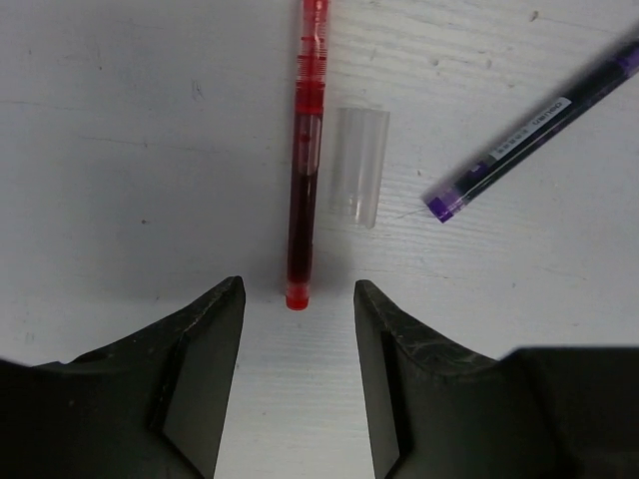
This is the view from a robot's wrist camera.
[request] camera distance: the surface at x=251, y=447 less than the surface at x=19, y=71? True or false?
[reply] false
[request] is the surface at x=303, y=86 closer than 5 cm to the camera
True or false?
[reply] false
[request] Let me know the depth of the surface at x=320, y=290.
[reply] It's 16.2 cm away.
[request] Give me the depth of the surface at x=157, y=145.
[reply] Estimated at 13.2 cm.
[request] please estimate depth for the surface at x=504, y=344
[reply] Maybe 18.2 cm.
